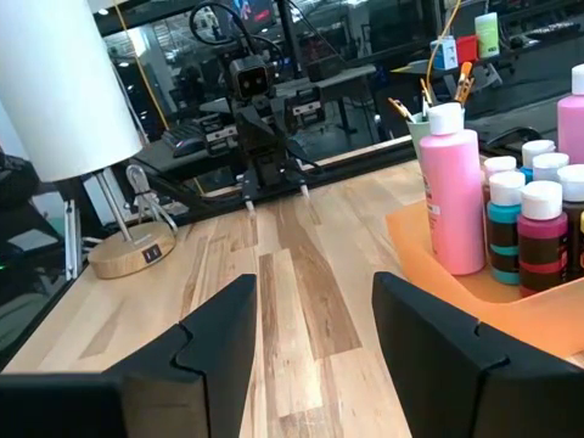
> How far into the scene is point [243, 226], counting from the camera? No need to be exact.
Point [243, 226] lies at roughly 0.67 m from the camera.
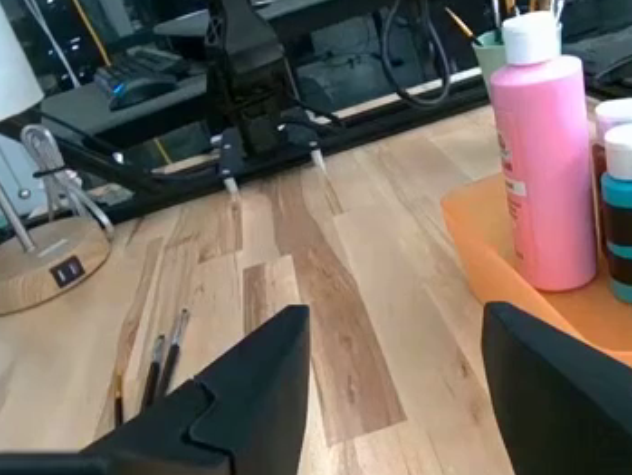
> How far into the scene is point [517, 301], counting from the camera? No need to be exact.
Point [517, 301] lies at roughly 0.28 m from the camera.
